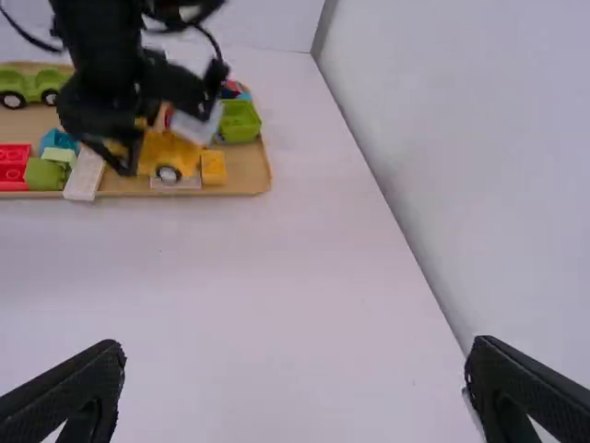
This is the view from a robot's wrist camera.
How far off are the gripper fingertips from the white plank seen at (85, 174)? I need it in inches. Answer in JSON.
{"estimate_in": 17.6}
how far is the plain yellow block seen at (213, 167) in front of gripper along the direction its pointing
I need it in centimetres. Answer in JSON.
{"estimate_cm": 41.2}
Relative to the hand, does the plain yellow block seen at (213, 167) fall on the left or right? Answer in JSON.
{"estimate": "left"}
